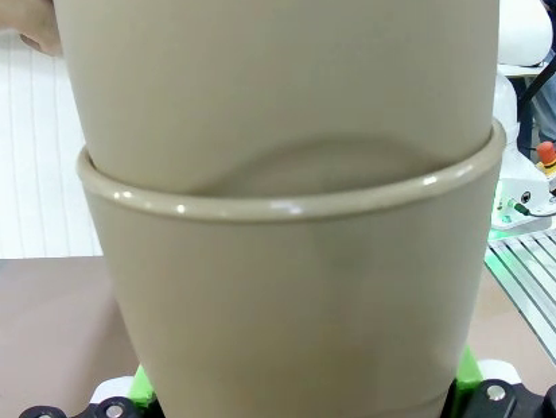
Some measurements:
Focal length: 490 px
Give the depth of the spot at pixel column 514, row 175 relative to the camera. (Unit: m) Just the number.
0.805
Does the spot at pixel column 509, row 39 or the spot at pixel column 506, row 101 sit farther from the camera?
spot at pixel column 506, row 101
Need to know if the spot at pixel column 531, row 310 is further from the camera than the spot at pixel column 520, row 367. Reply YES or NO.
YES.
